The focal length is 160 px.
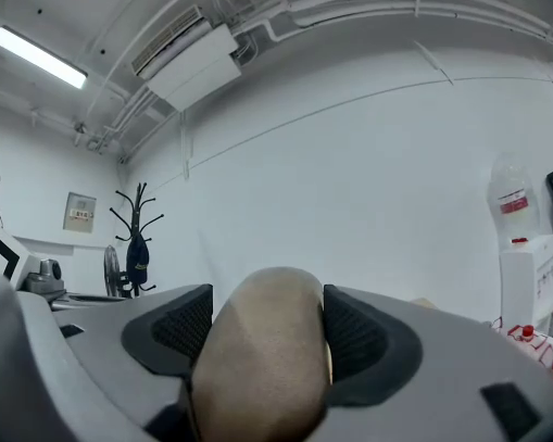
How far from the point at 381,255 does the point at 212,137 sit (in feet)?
6.515

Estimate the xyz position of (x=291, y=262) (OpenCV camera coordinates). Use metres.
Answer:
(0.108, 0.293, 1.160)

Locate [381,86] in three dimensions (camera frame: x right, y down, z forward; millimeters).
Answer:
(945, -1139, 1031)

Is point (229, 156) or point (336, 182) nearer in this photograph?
point (336, 182)

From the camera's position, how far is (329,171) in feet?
3.740

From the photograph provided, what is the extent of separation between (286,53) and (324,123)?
4.412 ft

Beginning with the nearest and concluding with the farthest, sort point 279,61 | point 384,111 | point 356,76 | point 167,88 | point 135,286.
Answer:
point 135,286, point 384,111, point 356,76, point 167,88, point 279,61

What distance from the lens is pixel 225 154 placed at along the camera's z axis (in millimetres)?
1550

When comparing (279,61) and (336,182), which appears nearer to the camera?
(336,182)

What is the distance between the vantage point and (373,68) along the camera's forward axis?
3.496ft

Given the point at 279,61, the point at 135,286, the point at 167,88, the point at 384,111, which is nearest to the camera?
the point at 135,286

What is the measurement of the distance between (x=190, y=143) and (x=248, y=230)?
148.8 centimetres

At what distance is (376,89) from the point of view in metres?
1.047

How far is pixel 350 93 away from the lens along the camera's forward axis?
113.4 cm

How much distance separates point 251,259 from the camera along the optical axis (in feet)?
4.221

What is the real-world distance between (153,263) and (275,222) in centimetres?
175.5

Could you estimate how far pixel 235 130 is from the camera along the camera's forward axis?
1555 millimetres

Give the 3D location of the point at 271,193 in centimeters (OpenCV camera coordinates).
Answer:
(-4.2, -21.6, 129.4)

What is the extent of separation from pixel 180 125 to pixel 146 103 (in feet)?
2.266

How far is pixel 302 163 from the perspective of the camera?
1.227 metres

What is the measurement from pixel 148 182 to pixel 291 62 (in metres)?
2.654

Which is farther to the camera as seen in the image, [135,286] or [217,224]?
[217,224]

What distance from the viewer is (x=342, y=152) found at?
3.666 ft
